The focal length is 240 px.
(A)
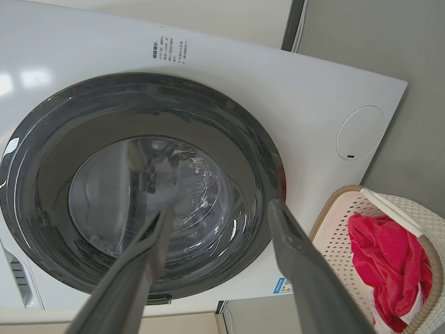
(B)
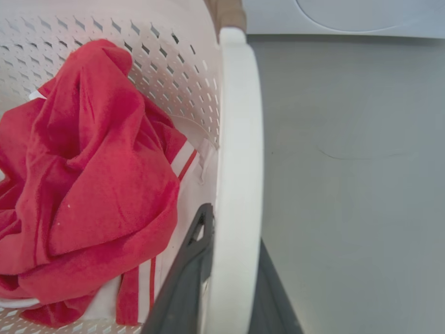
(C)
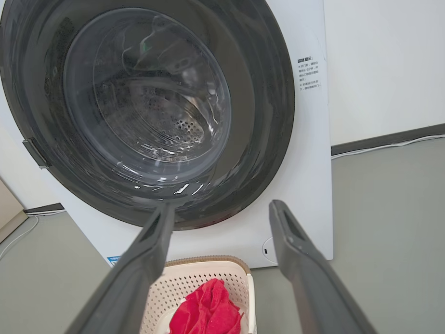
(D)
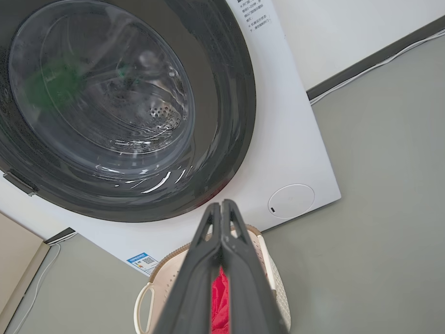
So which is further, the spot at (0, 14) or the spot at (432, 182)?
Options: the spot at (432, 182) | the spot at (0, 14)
the spot at (432, 182)
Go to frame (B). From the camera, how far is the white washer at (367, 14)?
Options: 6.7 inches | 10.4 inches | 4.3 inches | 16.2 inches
6.7 inches
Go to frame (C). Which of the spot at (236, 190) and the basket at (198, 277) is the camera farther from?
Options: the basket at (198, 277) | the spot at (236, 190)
the basket at (198, 277)
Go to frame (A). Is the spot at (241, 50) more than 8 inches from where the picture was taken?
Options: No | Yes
Yes
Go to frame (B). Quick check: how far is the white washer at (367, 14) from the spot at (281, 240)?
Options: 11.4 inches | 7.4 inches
7.4 inches
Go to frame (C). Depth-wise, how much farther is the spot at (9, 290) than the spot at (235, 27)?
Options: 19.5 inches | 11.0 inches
19.5 inches
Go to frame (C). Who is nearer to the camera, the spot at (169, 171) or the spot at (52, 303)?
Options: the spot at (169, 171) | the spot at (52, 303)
the spot at (169, 171)
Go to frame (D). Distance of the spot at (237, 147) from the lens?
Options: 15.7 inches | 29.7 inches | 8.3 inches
15.7 inches
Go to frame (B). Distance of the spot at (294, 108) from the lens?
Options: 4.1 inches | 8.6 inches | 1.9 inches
8.6 inches
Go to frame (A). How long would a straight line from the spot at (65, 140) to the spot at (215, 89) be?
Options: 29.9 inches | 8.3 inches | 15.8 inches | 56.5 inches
8.3 inches
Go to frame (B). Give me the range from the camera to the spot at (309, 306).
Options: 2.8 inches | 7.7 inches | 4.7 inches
7.7 inches
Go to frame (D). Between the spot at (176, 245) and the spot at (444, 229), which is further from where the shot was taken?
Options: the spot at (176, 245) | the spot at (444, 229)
the spot at (176, 245)
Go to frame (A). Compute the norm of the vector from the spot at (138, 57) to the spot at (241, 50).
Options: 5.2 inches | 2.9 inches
5.2 inches
